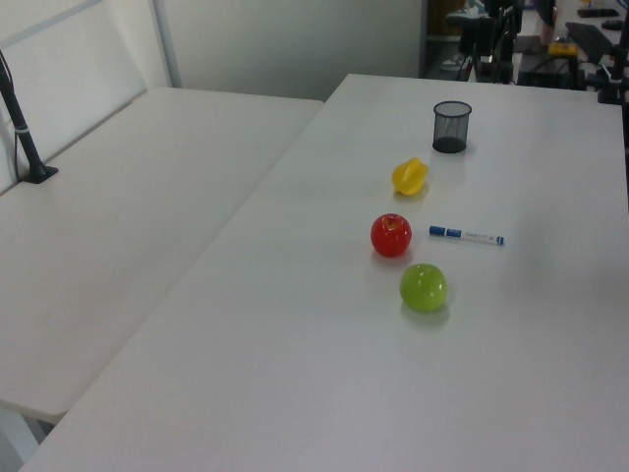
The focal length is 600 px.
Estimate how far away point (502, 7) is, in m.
1.002
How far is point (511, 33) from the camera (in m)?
1.077
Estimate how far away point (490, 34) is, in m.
0.992
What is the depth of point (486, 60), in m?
1.032
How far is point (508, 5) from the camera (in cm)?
99.3
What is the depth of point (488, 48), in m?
1.003
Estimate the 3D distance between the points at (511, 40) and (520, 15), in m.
0.045
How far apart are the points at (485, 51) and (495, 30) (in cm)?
5.0
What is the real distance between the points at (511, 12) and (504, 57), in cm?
9.3
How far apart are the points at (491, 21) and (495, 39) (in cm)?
4.5
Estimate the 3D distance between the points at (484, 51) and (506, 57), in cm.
12.5
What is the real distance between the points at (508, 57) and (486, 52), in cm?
12.5
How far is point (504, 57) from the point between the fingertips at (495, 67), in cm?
4.4
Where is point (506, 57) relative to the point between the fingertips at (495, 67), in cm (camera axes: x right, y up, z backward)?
2.7, 2.5, -2.4
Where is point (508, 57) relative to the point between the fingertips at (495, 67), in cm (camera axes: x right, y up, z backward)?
3.0, 2.4, -2.2
